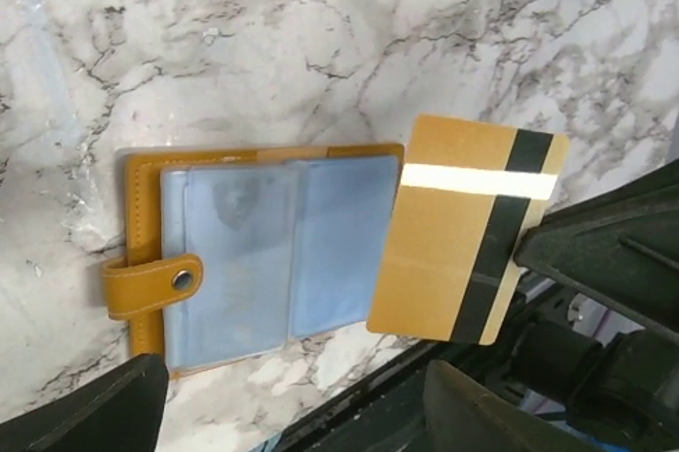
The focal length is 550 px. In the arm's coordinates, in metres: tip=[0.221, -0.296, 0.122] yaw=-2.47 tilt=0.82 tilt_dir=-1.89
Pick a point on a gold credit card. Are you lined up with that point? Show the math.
Gold credit card: at (462, 230)
Where the gripper would land, going straight down: (140, 277)
Gap right in the image ≈ 0.076 m
Gap up in the image ≈ 0.024 m
Image right, in the arm's axes = (cos(yaw), sin(yaw)) = (cos(-2.47), sin(-2.47)) = (-0.783, -0.622)
Image up, in the arm's axes = (-sin(yaw), cos(yaw)) = (0.622, -0.783)
Move = gap right × image right + gap up × image up = 0.076 × (-0.783, -0.622) + 0.024 × (0.622, -0.783) = (-0.045, -0.066) m
Goal = tip + move = (0.221, -0.296) + (-0.045, -0.066) = (0.176, -0.362) m
Distance to move = √((-0.045)² + (-0.066)²) = 0.080 m
Lined up (within 0.02 m)? 0.080 ≥ 0.02, so no
